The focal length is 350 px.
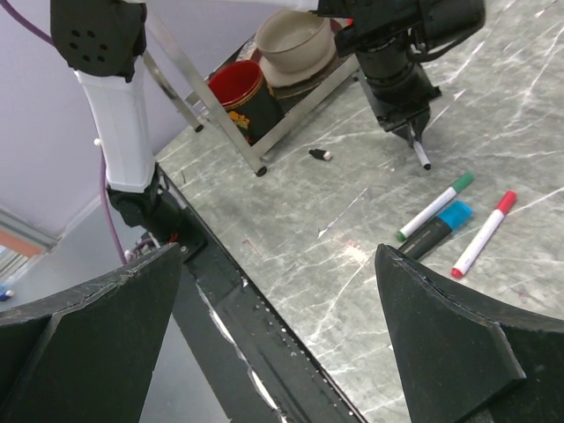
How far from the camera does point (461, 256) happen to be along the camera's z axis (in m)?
0.384

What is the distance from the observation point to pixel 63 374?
73mm

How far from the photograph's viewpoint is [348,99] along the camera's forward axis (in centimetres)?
62.9

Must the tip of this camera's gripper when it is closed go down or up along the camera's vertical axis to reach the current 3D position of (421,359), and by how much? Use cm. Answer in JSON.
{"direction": "down", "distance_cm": 2.3}

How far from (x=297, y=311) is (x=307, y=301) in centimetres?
1.8

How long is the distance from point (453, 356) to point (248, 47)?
801mm

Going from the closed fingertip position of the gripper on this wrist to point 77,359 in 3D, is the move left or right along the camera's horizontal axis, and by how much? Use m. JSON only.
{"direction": "left", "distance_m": 0.043}

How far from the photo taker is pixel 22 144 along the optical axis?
693mm

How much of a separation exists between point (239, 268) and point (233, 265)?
1.1 cm

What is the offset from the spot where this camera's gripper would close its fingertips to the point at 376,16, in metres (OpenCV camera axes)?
(0.085, -0.193, 0.160)

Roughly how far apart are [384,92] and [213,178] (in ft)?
1.238

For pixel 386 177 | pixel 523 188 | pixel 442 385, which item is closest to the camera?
pixel 442 385

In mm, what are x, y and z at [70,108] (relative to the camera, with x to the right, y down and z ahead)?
(-452, -209, 710)

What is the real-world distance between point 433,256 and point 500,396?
367mm

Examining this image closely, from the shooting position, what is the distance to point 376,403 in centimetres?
34.8

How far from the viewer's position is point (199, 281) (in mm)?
536

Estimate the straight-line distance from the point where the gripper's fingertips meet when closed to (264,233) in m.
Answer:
0.390

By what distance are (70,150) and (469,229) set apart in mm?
782

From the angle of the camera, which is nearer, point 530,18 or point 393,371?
point 393,371

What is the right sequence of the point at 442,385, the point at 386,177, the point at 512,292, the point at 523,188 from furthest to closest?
the point at 386,177 > the point at 523,188 > the point at 512,292 > the point at 442,385

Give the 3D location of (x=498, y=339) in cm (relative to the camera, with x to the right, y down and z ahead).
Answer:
(3.7, 2.3, 6.0)

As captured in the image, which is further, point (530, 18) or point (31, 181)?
point (31, 181)

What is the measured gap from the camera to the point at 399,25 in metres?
0.322

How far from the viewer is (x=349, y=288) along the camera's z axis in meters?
0.428

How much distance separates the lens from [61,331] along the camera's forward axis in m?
0.072

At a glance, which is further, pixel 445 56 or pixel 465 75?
pixel 445 56

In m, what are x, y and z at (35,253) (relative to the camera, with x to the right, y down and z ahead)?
(-0.579, 0.099, 0.785)
